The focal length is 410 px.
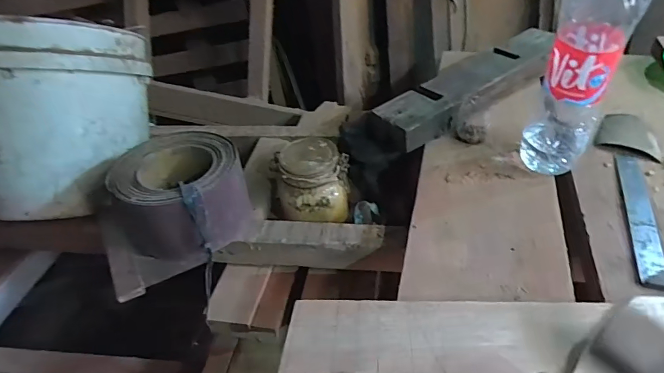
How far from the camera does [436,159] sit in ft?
2.08

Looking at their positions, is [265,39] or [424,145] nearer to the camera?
[424,145]

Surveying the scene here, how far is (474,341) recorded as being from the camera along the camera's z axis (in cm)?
39.2

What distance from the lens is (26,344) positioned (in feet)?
2.88

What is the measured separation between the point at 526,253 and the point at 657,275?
0.13 meters

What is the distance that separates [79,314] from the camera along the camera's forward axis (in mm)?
1080

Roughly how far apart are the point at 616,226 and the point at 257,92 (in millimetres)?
850

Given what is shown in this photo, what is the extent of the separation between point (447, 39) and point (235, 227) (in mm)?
691

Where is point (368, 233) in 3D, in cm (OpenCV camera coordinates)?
(5.4, 6.8, 58.9)

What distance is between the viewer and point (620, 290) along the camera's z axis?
0.43 m

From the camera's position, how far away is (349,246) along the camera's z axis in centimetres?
57.9

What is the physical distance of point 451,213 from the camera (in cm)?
54.4

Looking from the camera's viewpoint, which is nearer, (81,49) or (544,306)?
(544,306)

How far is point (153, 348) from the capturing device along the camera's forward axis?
126.0cm

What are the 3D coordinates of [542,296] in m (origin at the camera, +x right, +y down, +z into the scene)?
(0.234, 0.122, 0.443)

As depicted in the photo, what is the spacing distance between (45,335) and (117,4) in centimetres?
83.9

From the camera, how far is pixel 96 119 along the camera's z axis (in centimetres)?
64.4

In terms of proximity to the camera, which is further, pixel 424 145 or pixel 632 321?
pixel 424 145

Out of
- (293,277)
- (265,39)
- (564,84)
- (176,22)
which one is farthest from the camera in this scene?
(176,22)

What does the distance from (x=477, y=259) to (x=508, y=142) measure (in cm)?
26.2

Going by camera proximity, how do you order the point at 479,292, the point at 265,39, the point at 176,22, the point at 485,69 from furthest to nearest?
the point at 176,22 > the point at 265,39 > the point at 485,69 > the point at 479,292

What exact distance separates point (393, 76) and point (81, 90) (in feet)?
2.30

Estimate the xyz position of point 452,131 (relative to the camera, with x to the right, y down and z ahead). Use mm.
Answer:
(202, -92, 682)
